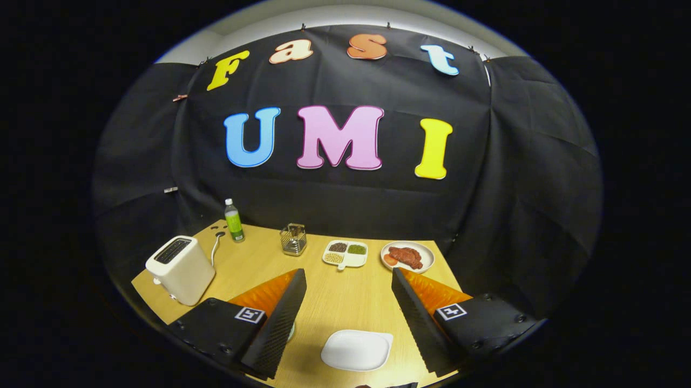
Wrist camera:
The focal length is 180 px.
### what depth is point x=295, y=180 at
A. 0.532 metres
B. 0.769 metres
B

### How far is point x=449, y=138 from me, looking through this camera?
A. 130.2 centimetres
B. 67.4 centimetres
B

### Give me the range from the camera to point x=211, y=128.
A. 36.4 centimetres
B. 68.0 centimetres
B

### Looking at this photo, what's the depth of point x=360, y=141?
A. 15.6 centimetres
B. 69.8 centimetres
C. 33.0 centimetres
B

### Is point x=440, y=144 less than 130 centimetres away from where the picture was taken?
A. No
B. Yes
B

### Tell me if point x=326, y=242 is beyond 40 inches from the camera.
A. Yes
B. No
B

